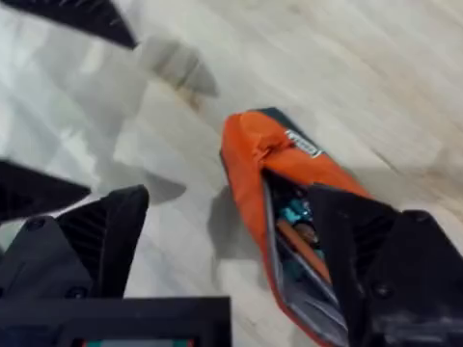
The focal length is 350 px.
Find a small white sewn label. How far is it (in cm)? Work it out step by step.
Position in the image: (308, 147)
Edge pixels: (285, 131), (318, 154)
Size in pixels = sqrt((318 - 285)^2 + (154 - 131)^2) = 40 px
True size ≈ 3.6 cm
Depth = focal length * true size / size in pixels = 350 * 3.6 / 40 = 31.5 cm
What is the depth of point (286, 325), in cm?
35.5
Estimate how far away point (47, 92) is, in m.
0.429
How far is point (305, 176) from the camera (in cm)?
26.2
